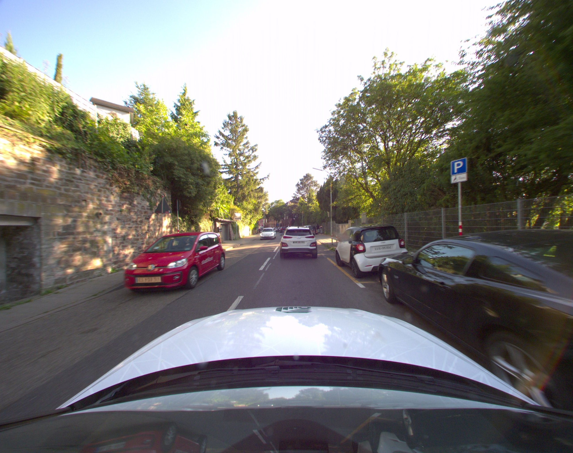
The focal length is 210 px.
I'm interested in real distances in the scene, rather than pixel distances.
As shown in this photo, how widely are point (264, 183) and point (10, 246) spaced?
34233 mm

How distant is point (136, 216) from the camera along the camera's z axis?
880 centimetres

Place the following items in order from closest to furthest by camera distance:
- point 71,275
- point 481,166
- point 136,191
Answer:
1. point 71,275
2. point 481,166
3. point 136,191

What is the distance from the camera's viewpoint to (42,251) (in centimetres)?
544

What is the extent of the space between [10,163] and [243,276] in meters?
6.00

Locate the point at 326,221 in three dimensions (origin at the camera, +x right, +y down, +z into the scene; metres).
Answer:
(5.51, -0.53, 32.99)

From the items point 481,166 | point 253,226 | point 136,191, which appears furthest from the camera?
point 253,226

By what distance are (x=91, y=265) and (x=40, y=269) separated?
1.30 m

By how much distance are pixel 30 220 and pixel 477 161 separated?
12.5 m

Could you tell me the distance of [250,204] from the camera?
3598 cm

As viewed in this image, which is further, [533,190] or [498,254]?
[533,190]

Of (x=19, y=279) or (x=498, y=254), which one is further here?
(x=19, y=279)

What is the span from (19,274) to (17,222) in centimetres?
145

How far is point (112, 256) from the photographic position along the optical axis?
7.56 meters

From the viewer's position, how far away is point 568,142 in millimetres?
4161

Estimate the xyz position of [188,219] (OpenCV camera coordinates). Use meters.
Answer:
(-6.63, -0.37, 13.98)

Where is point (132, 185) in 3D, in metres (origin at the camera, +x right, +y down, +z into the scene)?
(-6.18, -1.52, 8.40)

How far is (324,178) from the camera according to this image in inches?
734

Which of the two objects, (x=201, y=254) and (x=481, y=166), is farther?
(x=481, y=166)

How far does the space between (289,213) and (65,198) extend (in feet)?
232

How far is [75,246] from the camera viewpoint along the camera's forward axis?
6229mm

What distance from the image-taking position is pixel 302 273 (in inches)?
280

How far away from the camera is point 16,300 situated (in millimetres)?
5536
